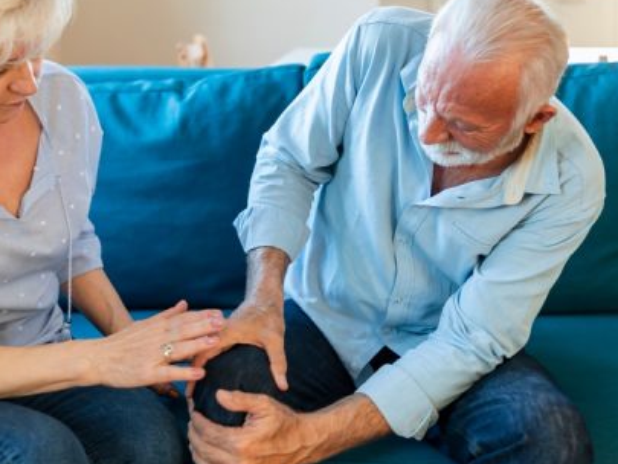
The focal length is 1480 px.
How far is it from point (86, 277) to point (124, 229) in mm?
375

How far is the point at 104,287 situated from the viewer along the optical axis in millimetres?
2187

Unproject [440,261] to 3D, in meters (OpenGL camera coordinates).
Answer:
(0.19, -0.04, -2.14)

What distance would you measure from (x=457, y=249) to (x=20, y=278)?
0.61 meters

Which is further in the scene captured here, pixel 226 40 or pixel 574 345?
pixel 226 40

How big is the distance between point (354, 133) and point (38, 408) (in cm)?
60

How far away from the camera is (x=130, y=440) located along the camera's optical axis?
1910mm

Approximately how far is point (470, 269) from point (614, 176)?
0.51 meters

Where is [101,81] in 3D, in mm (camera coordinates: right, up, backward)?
(-372, 270, -2674)

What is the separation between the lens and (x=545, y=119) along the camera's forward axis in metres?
2.01

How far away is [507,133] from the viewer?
1961mm

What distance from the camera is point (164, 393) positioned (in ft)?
7.07

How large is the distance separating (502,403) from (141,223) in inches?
33.1

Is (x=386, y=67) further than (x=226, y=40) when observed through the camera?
No

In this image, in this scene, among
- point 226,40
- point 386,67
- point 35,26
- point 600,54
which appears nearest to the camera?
point 35,26

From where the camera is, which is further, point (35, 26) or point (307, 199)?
point (307, 199)

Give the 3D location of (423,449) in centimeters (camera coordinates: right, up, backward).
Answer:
(16, -30, -203)

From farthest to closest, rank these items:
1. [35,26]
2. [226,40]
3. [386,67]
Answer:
[226,40] → [386,67] → [35,26]

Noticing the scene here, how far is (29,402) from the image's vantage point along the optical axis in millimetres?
2002

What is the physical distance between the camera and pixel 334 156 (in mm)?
2225

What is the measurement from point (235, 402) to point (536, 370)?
1.43 feet

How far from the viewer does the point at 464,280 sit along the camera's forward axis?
7.05 ft

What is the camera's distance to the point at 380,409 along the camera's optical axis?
1974 mm
